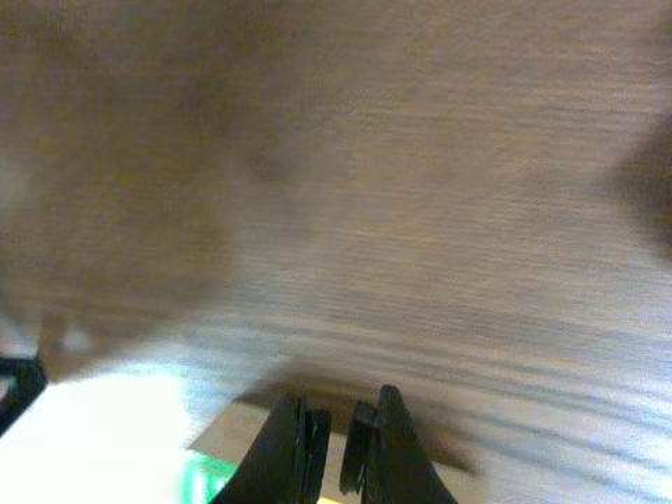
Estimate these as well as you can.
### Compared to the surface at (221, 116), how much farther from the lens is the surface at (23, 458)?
approximately 62 millimeters

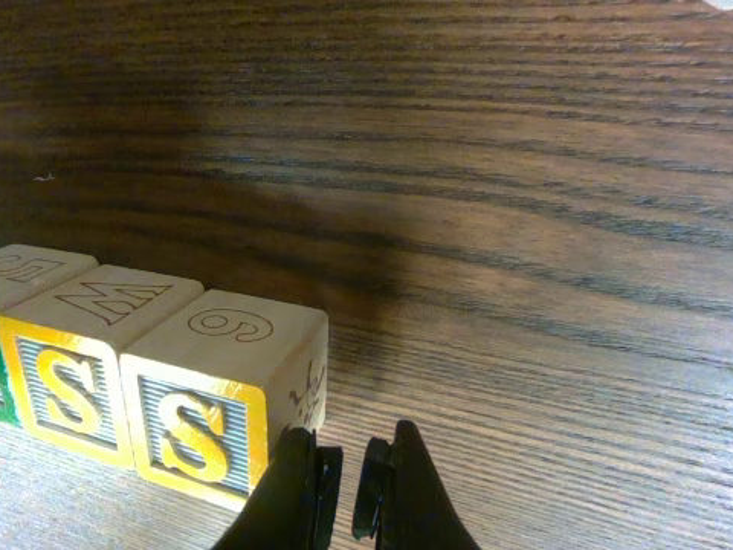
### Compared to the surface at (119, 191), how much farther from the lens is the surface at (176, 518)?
approximately 40 millimeters

